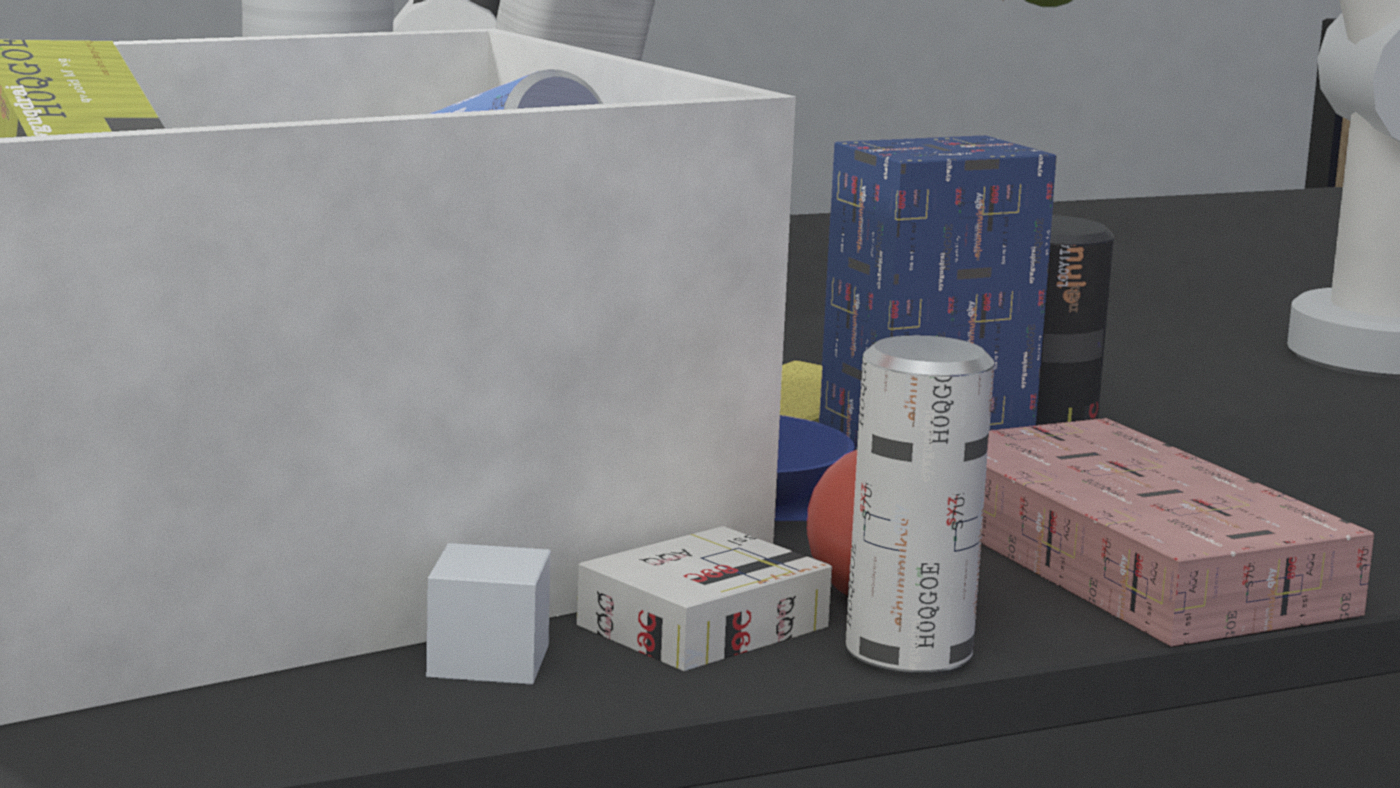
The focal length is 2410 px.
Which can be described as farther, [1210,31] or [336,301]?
[1210,31]

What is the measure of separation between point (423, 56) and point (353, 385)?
316 millimetres

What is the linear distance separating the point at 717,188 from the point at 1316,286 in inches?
34.41

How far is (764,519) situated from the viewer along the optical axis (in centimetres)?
109.8

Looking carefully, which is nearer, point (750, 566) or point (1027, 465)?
point (750, 566)

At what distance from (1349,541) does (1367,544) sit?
0.037ft

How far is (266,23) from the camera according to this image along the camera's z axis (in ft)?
4.526

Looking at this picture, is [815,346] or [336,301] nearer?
[336,301]

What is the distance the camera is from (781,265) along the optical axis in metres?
1.069

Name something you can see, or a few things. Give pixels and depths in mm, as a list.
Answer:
- can (919, 504): 968 mm
- block (488, 613): 961 mm

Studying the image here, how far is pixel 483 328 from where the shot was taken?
0.987 m

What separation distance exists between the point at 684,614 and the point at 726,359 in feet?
0.441

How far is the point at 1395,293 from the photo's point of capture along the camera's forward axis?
5.015 feet

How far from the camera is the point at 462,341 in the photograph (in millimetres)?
982

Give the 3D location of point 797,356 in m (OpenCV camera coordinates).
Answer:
(0.061, -0.024, 1.514)

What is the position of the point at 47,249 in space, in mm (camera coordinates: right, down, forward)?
(-236, -52, 872)

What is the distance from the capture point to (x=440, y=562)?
976 millimetres

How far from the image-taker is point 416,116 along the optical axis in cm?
95.2
